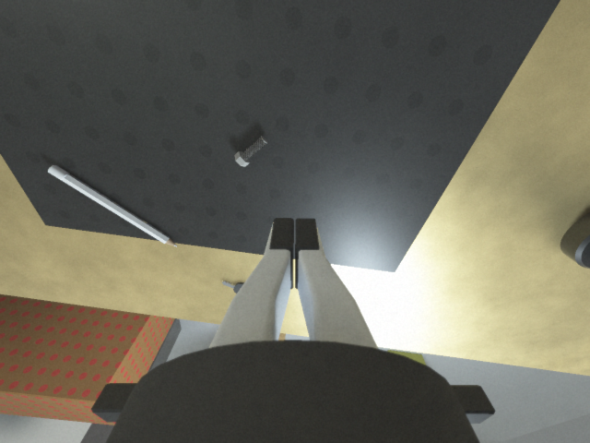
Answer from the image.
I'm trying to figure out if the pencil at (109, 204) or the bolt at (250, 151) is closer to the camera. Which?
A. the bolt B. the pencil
A.
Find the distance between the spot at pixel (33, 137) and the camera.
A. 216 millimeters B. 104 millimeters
A.
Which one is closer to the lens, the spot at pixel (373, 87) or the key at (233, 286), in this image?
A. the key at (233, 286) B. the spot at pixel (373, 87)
B.
